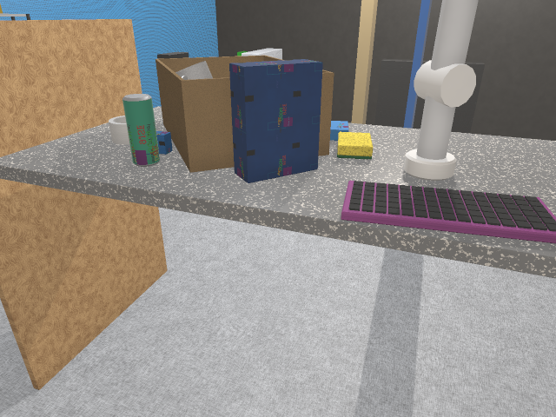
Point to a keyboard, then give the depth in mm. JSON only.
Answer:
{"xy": [450, 210], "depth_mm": 582}

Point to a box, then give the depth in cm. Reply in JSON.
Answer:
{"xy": [275, 117], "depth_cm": 69.3}

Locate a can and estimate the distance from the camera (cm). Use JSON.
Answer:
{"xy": [142, 129], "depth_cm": 76.1}

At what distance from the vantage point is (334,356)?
1234 mm

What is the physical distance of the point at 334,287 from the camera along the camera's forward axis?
154.9cm

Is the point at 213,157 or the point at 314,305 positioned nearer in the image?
the point at 213,157

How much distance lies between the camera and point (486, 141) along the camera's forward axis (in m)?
0.964

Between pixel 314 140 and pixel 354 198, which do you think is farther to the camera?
pixel 314 140

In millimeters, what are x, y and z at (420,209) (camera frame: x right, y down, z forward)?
(209, 2, 585)

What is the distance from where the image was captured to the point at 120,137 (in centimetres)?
92.3

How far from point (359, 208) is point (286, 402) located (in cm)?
73.4

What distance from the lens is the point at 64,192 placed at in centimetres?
109.9

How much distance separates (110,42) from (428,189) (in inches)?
39.78

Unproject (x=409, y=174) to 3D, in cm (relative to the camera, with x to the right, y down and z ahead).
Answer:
(24.8, -6.5, 75.3)

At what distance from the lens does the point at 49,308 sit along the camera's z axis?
1113 mm

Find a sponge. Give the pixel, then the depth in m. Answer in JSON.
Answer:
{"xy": [354, 145], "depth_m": 0.835}

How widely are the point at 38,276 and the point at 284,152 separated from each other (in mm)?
781

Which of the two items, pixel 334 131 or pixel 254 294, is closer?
pixel 334 131

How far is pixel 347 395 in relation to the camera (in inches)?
43.60

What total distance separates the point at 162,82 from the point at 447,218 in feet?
2.412

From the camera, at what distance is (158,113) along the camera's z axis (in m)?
1.225
